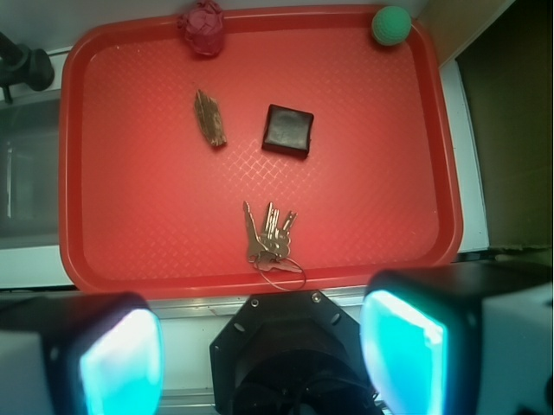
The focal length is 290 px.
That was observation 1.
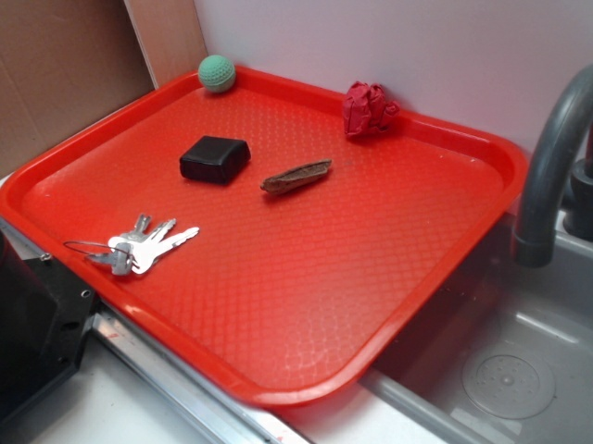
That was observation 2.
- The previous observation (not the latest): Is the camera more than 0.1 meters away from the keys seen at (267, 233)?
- Yes.
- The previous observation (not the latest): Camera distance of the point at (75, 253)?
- 0.278 meters from the camera.
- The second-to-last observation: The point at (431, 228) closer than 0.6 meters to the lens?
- Yes.
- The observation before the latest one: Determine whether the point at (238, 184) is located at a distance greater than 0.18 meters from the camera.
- Yes.
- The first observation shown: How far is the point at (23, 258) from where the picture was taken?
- Approximately 0.291 meters.
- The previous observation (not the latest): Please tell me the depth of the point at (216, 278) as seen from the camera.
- 0.284 meters from the camera.
